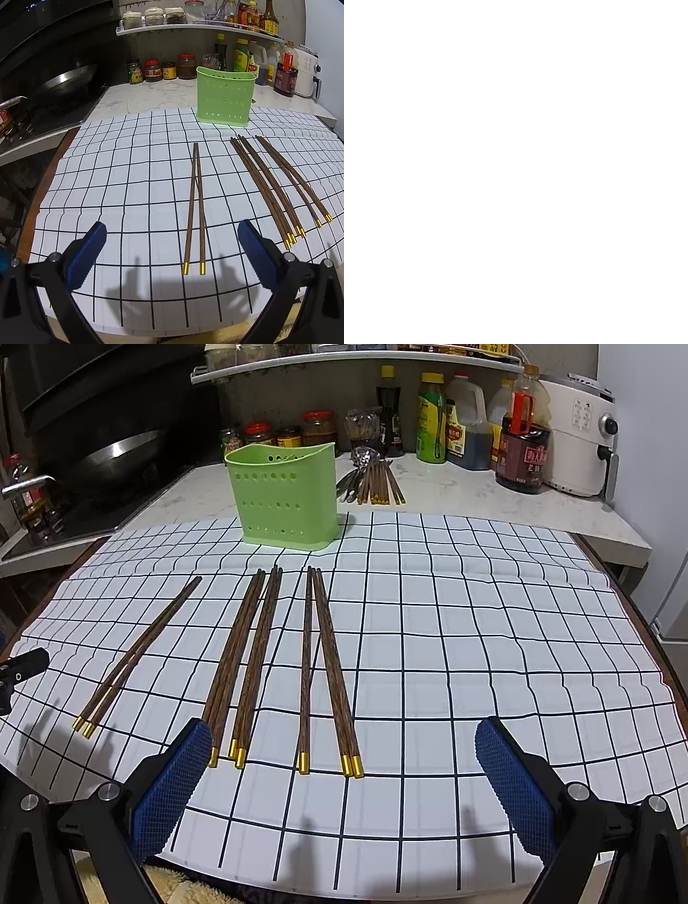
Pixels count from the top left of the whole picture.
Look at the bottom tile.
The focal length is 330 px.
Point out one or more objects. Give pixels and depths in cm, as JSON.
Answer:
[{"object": "green perforated utensil holder", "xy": [283, 495], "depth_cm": 39.8}, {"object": "white appliance", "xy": [580, 436], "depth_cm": 50.7}]

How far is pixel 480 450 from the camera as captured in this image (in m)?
0.68

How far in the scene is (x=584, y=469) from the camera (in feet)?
1.83

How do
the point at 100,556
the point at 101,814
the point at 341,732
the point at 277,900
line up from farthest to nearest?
1. the point at 100,556
2. the point at 341,732
3. the point at 277,900
4. the point at 101,814

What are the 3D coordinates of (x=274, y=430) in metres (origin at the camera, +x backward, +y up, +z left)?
(-0.789, 0.537, 0.194)

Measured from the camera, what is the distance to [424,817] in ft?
0.63

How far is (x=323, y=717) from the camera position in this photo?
25.7 cm

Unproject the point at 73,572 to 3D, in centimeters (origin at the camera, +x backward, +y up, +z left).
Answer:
(-47.5, 10.3, 52.3)

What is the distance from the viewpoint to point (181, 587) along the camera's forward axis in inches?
15.69

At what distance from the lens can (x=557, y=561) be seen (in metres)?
0.41

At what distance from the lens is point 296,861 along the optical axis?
17.4 centimetres

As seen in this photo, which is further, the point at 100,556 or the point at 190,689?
the point at 100,556

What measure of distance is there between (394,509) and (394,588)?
0.742 ft

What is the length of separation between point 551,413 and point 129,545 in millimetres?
920

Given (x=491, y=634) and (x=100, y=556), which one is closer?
(x=491, y=634)

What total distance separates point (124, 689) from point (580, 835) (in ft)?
1.19

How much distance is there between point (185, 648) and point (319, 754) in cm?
18.5

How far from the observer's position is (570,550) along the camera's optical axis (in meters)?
0.43
